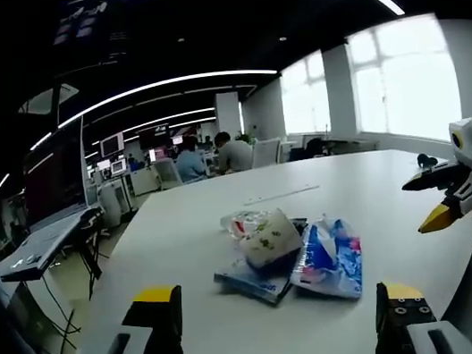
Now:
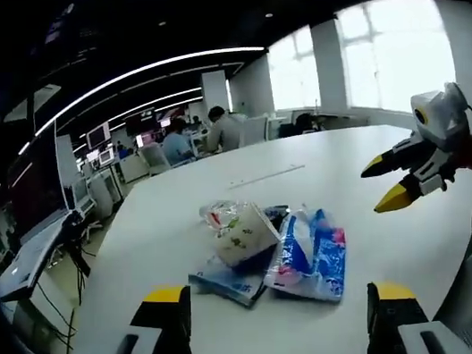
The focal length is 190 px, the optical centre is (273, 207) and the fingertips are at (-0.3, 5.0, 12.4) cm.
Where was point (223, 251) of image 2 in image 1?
[251, 252]
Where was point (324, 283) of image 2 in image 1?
[347, 280]
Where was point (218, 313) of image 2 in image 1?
[242, 311]
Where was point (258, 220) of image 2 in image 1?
[287, 223]
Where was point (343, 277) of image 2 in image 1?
[361, 278]
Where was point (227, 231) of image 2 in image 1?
[256, 233]
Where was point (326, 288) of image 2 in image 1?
[348, 285]
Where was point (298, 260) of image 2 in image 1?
[321, 261]
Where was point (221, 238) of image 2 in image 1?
[249, 240]
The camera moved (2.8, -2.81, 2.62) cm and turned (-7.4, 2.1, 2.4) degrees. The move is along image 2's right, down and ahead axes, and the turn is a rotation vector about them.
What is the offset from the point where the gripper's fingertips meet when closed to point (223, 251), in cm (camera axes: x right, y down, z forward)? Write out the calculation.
In image 1: (251, 252)
Lens distortion: too large to triangulate
Depth ≈ 24.2 cm
Right of the camera ≈ -6.7 cm
Down from the camera ≈ 5.9 cm
From the fingertips = (right, down, depth) − fingertips = (-6.7, 5.9, 24.2) − (-0.3, 5.0, 12.4) = (-6.4, 0.9, 11.8) cm
Between the fingers? no
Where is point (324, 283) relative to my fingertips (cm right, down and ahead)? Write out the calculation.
In image 1: (347, 280)
Lens distortion: noticeable, but triangulation still works here
Corrected for the turn = (347, 280) rotated by (7.4, -2.1, -2.4) degrees = (339, 249)
Parallax in y = 249 − 283 = -34 px
Pixels from centre = 249 − 207 = 42 px
Depth = (focal length × move down − pixels from centre × move ahead) ÷ parallax = (190 × (-2.81) − 42 × 2.62) ÷ (-34) = (-533.9 − 110.04) ÷ (-34) = -643.94 ÷ (-34) = 18.9 cm
Right of the camera ≈ 5.6 cm
Down from the camera ≈ 8.3 cm
From the fingertips = (right, down, depth) − fingertips = (5.6, 8.3, 18.9) − (-0.3, 5.0, 12.4) = (5.9, 3.3, 6.5) cm
Between the fingers? no
